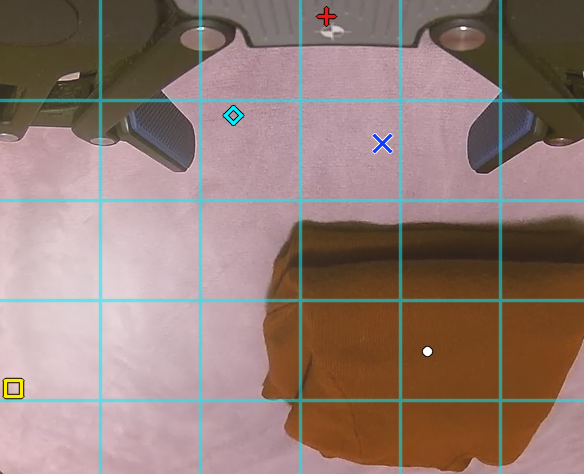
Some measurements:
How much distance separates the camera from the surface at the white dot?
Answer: The range from the camera to the surface at the white dot is 0.260 m.
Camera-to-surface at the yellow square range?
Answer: The surface at the yellow square lies at roughly 0.381 m from the camera.
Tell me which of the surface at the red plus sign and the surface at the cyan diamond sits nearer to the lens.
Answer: Comparing the surface at the red plus sign with the surface at the cyan diamond, the nearer to the camera is the surface at the red plus sign.
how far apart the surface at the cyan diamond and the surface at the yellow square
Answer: The distance from the surface at the cyan diamond to the surface at the yellow square is 0.378 m.
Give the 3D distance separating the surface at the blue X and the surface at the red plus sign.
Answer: Measured in 3D, the distance from the surface at the blue X to the surface at the red plus sign is 0.190 m.
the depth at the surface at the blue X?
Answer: The z-distance from the camera to the surface at the blue X is 0.240 m.
